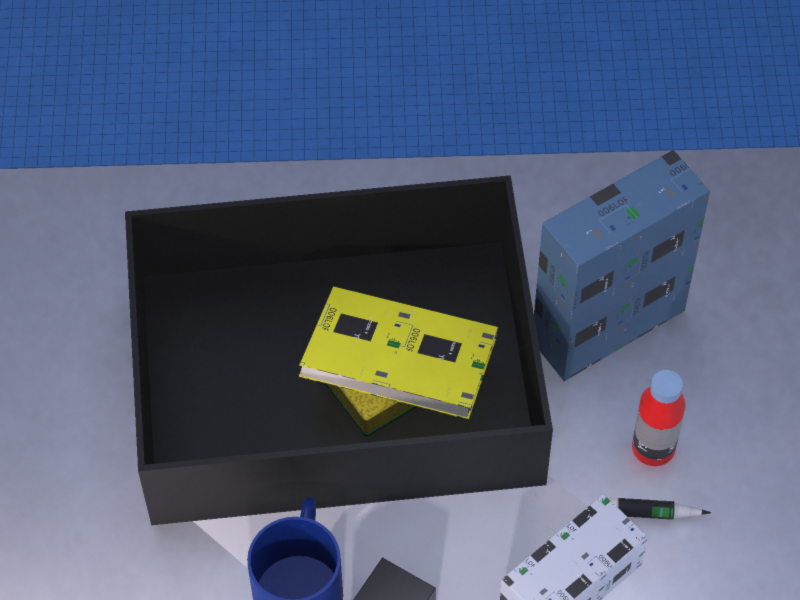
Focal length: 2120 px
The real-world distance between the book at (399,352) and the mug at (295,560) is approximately 0.23 metres.
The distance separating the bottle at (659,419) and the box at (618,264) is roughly 0.16 metres.
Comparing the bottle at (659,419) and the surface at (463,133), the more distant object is the surface at (463,133).
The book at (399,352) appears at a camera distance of 2.15 metres.
